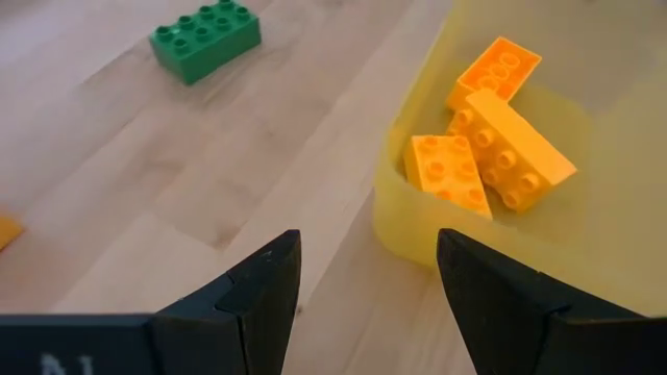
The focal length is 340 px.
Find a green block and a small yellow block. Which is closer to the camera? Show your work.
Green block: at (212, 35), depth ≈ 20.7 cm
Small yellow block: at (524, 167), depth ≈ 17.1 cm
Compare the depths: 17.1 < 20.7
Answer: small yellow block
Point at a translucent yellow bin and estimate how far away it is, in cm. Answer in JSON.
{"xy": [591, 98], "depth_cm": 24.1}
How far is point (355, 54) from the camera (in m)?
0.242
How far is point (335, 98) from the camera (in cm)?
21.7
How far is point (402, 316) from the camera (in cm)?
15.2
